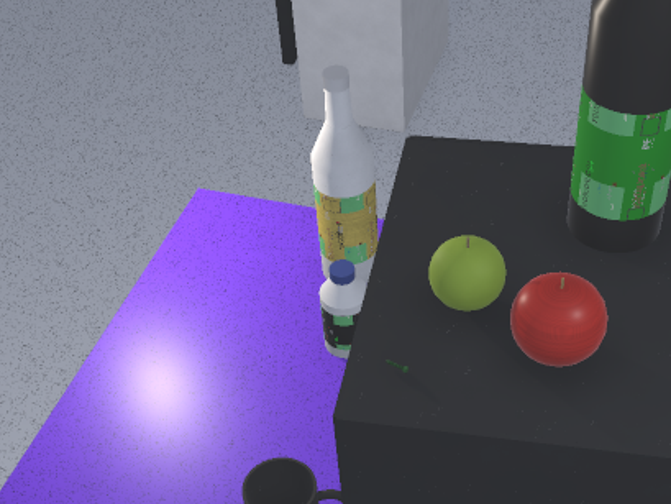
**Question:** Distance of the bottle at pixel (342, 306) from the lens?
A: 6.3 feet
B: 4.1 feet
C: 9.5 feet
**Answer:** B: 4.1 feet

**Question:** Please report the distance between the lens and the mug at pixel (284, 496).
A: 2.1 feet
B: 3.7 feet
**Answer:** B: 3.7 feet

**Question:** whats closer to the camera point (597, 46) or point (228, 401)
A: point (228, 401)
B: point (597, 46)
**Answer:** B: point (597, 46)

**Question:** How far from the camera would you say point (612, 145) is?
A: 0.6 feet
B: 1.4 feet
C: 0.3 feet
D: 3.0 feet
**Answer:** D: 3.0 feet

